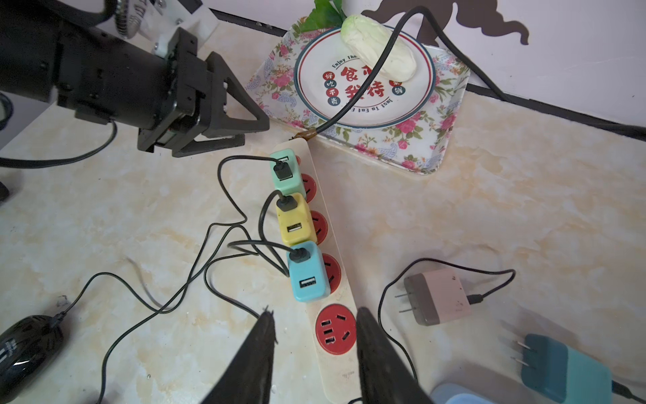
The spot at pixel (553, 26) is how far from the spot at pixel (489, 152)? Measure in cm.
16.0

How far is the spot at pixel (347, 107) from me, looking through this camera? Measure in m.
0.275

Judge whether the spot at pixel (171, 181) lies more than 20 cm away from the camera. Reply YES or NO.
YES

